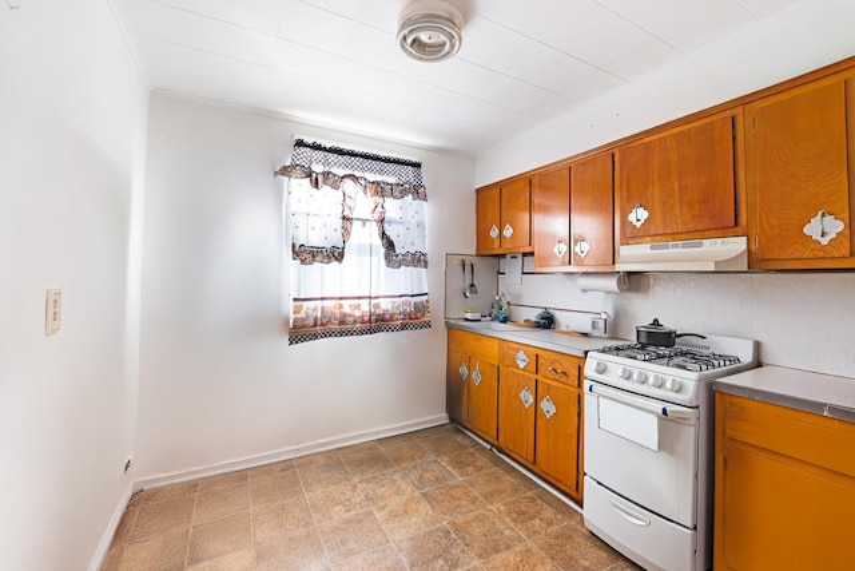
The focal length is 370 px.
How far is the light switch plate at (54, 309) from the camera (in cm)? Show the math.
Edges: (54, 288), (52, 334)
Real size ≈ 14.8 cm
Size in pixels = √((54 - 52)² + (334 - 288)²) = 46 px
Distance = focal length × real size / size in pixels = 370 × 14.8 / 46 = 119.0 cm
